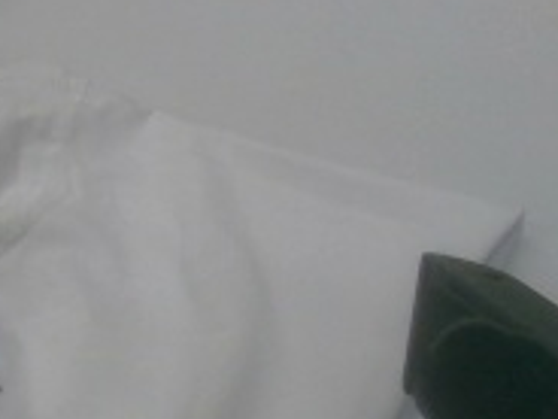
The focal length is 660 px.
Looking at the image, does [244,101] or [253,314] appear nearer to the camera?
[253,314]

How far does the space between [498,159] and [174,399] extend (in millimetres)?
152

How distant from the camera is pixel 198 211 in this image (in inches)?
10.04

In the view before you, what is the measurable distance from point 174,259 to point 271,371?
0.06 metres

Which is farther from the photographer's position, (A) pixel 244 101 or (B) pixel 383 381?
(A) pixel 244 101

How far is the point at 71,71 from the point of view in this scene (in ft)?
1.06

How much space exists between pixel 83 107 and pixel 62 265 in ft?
0.26

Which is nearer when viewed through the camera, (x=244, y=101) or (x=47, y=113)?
(x=47, y=113)

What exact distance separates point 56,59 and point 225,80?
9.4 cm

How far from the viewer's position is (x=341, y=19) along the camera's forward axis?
34.3cm

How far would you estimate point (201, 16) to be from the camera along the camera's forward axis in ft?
1.16

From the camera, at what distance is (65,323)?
0.716ft

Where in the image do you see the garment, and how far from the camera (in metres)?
(222, 235), 0.245 metres

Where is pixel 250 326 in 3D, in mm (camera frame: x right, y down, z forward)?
(-10, 38, 218)

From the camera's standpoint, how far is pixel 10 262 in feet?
0.78

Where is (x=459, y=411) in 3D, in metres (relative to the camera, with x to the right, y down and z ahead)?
(0.024, 0.028, 0.095)

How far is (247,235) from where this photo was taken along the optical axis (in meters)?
0.24

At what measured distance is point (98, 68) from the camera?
0.33 meters
